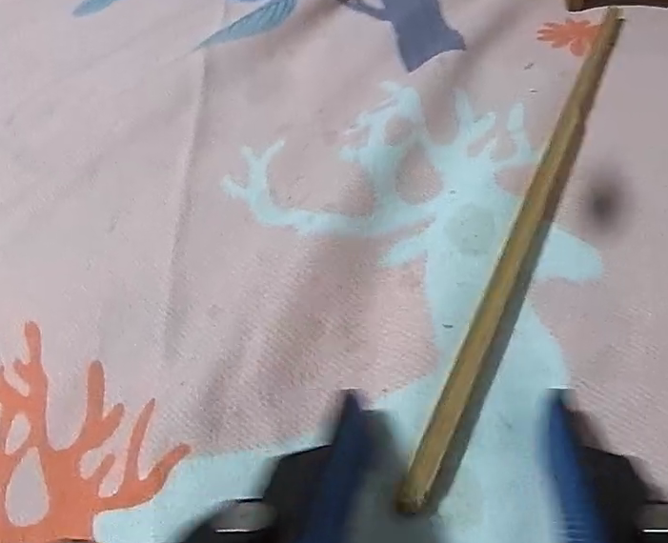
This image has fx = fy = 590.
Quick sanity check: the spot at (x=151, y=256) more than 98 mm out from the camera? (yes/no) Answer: yes
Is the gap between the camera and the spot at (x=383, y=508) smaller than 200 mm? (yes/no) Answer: yes
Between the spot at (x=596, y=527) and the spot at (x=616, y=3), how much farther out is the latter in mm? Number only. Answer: 136
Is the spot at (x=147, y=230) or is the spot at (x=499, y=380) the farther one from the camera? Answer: spot at (x=147, y=230)
